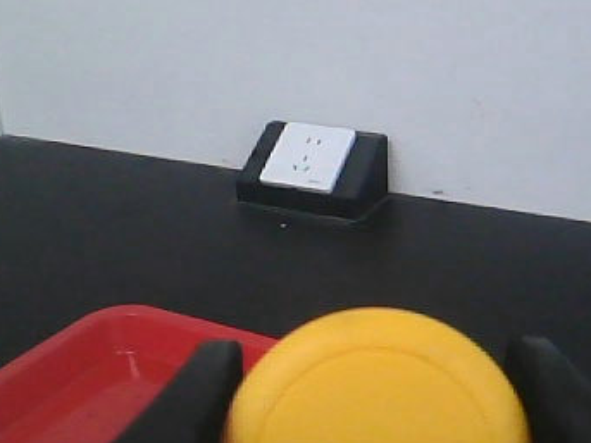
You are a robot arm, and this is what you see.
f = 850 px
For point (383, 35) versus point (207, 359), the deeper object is point (383, 35).
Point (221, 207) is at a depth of 94.4cm.
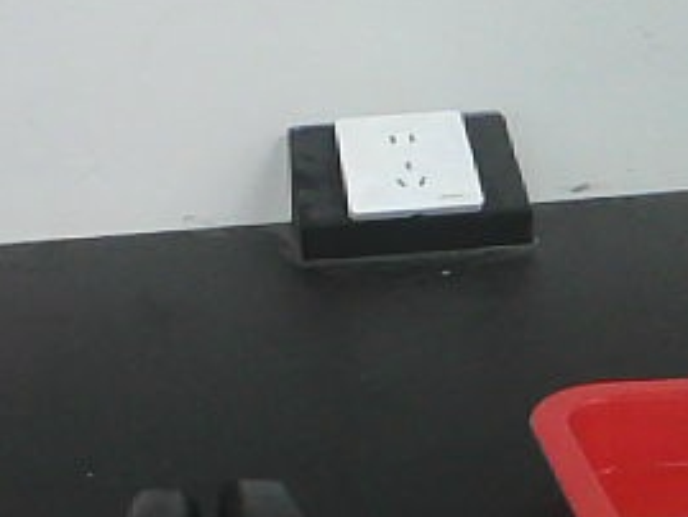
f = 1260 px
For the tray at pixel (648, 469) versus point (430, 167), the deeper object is point (430, 167).
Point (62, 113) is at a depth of 86.1cm.
